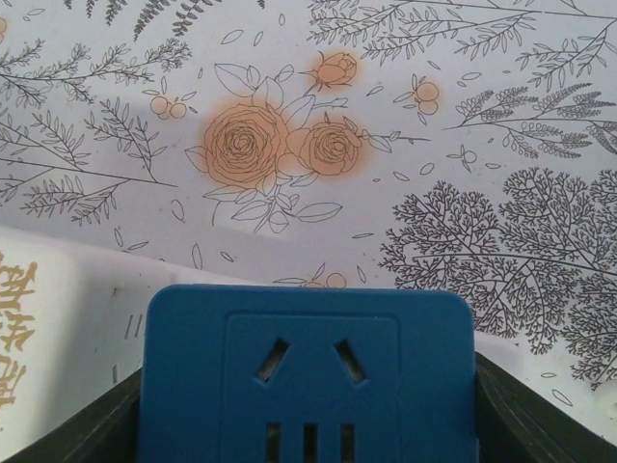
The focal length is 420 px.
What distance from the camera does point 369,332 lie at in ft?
0.234

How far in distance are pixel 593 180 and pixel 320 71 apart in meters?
0.132

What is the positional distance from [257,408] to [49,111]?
0.672ft

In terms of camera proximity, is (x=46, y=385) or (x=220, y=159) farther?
(x=220, y=159)

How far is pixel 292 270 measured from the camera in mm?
183

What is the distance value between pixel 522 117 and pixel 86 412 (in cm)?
19.9

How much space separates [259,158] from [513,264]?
4.79 inches

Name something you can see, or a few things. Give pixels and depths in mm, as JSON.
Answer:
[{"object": "white power strip", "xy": [110, 323], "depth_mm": 112}, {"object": "blue plug cube", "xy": [308, 370], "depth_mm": 69}]

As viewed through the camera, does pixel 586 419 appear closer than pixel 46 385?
No

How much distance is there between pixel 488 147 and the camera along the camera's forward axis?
7.38 inches

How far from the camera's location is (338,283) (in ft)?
0.593

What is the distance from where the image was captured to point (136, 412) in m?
0.070

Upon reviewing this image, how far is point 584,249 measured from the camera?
177 millimetres

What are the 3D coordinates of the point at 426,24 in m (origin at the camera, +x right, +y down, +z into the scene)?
(0.057, -0.100, 0.201)

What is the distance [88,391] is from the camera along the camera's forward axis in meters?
0.109

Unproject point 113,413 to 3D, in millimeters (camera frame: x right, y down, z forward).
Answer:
(-31, 29, 65)

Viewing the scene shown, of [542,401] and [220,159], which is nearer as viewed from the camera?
[542,401]

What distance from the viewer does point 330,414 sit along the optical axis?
0.068 meters
